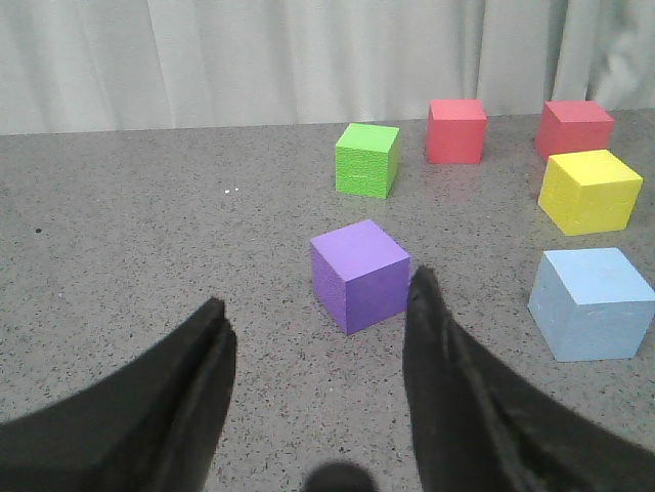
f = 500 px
Need to know how much deeper the spot at pixel x=635, y=153 is than the spot at pixel x=638, y=264. Answer: 0.169 m.
Please tell me the depth of the spot at pixel x=309, y=166 as seen from the camera. Answer: 0.637 m.
What's the camera's distance to the spot at pixel x=395, y=181? Answer: 0.599 m.
Give the depth of the spot at pixel x=29, y=175 relative to the camera. Answer: 0.643 m.
I'd like the distance from the camera to the spot at pixel x=41, y=90. Answer: 0.710 m.
